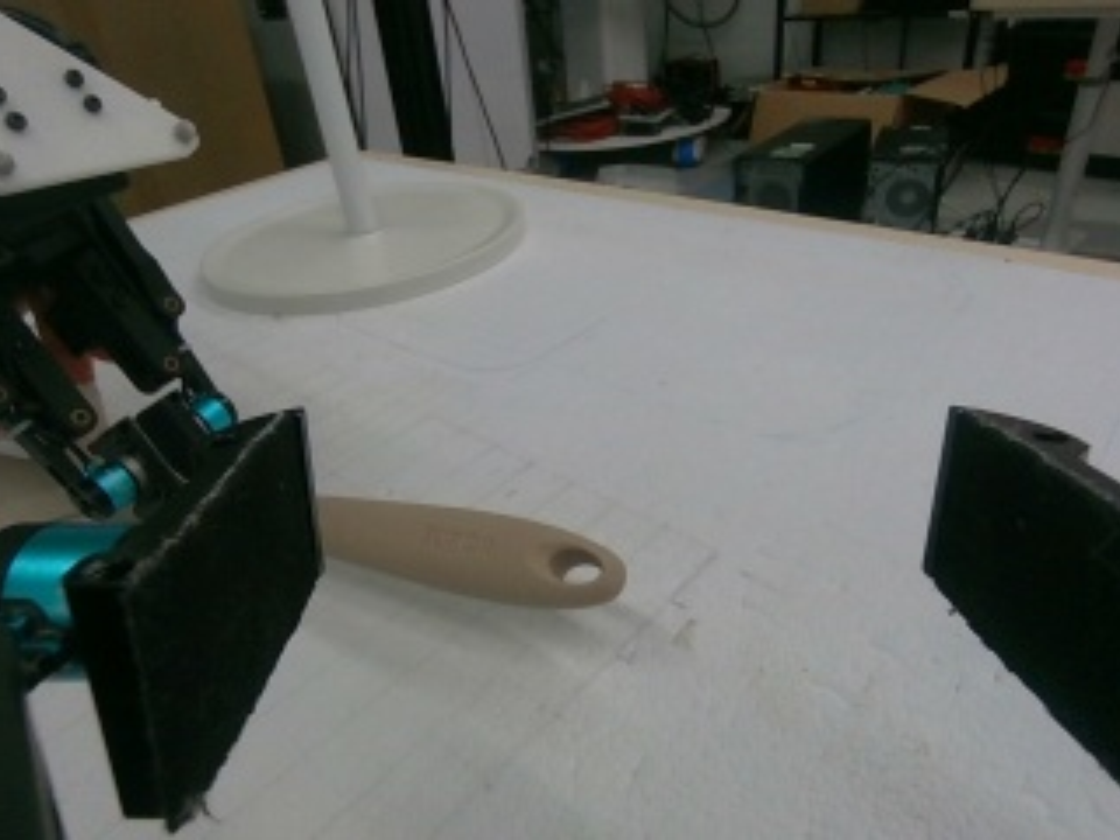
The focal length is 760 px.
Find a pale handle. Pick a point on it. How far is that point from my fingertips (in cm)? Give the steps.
Where the fingertips would meet: pixel (602, 463), depth ≈ 11.2 cm
Pale handle: pixel (474, 551), depth ≈ 20.2 cm
Ahead = object depth − fingertip depth = 20.2 − 11.2 = 9.0 cm
Right of the fingertips ≈ -2.7 cm
Down from the fingertips ≈ 2.9 cm
Total distance = √(ahead² + right² + down²) = √(9.0² + (-2.7)² + 2.9²) = 9.8 cm
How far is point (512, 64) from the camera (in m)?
2.380
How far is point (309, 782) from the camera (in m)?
0.178
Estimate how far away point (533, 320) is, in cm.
37.8
